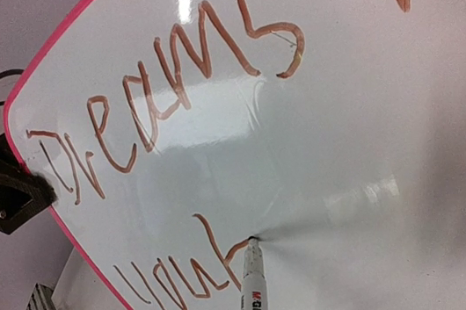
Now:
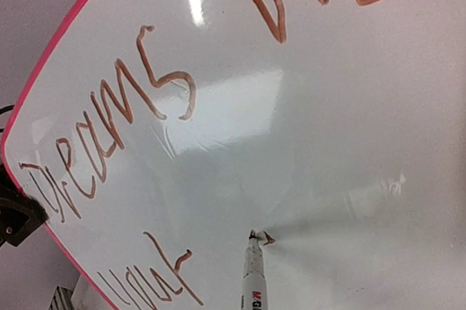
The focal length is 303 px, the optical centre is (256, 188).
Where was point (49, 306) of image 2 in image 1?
[27, 304]
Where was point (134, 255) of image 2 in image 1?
[173, 243]
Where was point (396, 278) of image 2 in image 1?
[465, 260]
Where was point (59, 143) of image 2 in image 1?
[92, 102]
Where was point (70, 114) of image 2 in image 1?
[118, 65]
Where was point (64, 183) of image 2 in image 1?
[89, 155]
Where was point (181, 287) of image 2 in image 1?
[227, 280]
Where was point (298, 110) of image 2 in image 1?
[411, 81]
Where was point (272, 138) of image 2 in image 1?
[381, 107]
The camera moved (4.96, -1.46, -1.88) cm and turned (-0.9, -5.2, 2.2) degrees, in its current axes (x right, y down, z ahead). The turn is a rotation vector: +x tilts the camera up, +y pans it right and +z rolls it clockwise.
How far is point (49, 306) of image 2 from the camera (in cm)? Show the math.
Match in image 1: (27, 304)
Lens distortion: too large to triangulate
Estimated depth ≈ 59.1 cm
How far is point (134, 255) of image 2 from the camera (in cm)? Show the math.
Match in image 1: (173, 243)
Lens distortion: too large to triangulate
Estimated depth ≈ 18.5 cm
